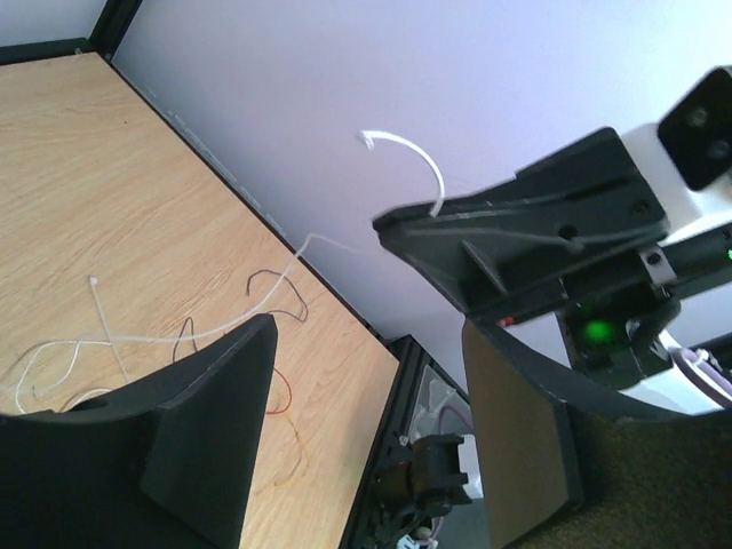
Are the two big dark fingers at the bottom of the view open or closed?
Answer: Open, with a gap between them.
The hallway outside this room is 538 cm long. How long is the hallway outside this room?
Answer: The hallway outside is 538 cm long.
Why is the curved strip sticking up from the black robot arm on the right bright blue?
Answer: It's white, not blue.
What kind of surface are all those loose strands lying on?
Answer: A light wood-look tabletop.
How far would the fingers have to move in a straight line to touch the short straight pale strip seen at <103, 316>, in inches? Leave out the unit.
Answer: 17.3
